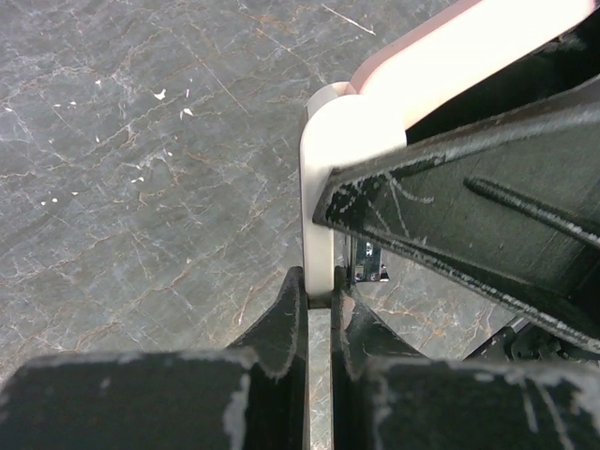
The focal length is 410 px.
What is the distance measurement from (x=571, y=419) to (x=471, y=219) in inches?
2.72

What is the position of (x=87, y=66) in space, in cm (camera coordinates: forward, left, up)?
(33.0, 16.7, 12.6)

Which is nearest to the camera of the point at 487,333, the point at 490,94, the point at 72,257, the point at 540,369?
the point at 540,369

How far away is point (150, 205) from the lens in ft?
1.079

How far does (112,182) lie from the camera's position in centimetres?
32.1

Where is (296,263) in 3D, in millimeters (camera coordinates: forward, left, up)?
(368, 2, -35)

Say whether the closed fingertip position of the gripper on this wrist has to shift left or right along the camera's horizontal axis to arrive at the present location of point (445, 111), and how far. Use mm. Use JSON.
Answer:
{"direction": "right", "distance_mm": 35}

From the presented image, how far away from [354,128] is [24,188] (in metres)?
0.291

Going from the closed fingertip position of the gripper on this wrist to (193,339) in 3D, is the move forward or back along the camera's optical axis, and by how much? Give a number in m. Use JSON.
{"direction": "forward", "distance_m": 0.173}

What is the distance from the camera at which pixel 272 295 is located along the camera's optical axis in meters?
0.353

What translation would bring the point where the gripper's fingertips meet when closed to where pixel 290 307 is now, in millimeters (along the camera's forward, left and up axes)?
(-47, 11, -2)

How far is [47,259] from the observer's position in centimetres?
29.5

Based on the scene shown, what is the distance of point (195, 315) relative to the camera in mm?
326

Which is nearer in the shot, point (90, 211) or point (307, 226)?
point (307, 226)

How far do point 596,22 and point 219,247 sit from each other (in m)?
0.290

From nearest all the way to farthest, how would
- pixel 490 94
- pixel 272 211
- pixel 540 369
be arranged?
1. pixel 540 369
2. pixel 490 94
3. pixel 272 211

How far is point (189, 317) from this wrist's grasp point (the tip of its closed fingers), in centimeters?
20.6

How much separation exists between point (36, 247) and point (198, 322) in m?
0.125

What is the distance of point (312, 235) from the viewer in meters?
0.106

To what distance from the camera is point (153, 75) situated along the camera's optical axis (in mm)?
349

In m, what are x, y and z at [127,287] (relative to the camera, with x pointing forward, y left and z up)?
(0.311, 0.129, -0.047)

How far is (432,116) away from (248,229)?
25.5 cm

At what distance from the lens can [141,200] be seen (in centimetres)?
32.7

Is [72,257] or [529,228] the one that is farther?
[72,257]

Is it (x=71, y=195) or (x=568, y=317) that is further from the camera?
(x=71, y=195)

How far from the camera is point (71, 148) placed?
1.031ft

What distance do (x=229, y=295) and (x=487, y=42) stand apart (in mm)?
287
